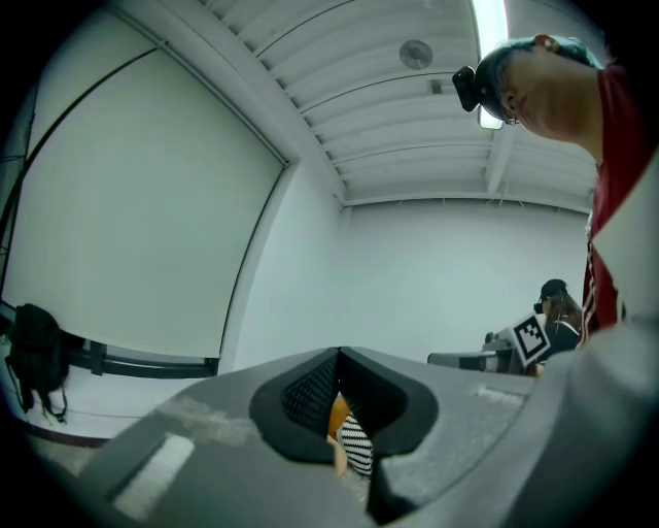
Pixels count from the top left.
> Find the depth of point (336,336). Reply in plain English.
It's roughly 1.64 m from the lens.
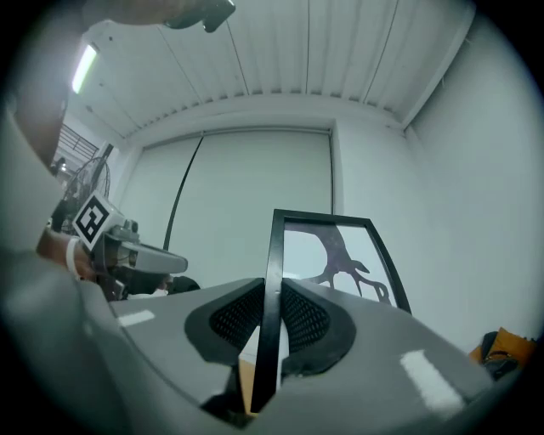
> Find the depth of point (331,140). Reply in plain English.
It's roughly 1.24 m from the lens.
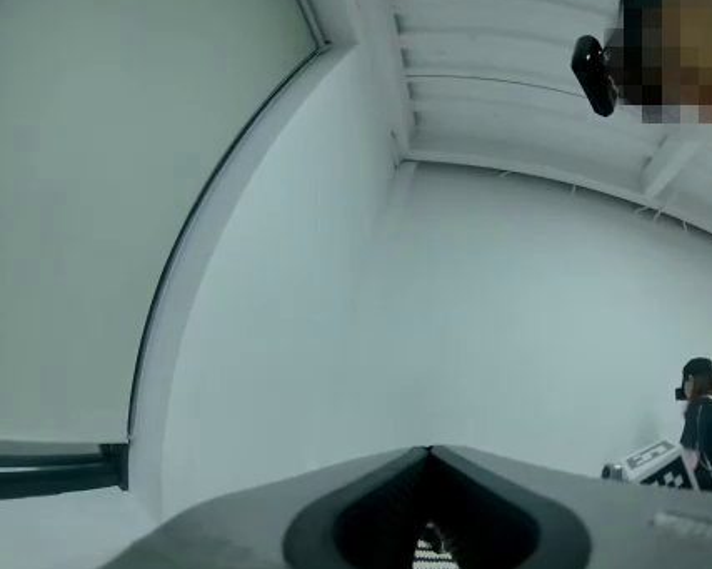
> Find the depth of point (502,272). Reply in plain English.
It's roughly 1.39 m from the lens.
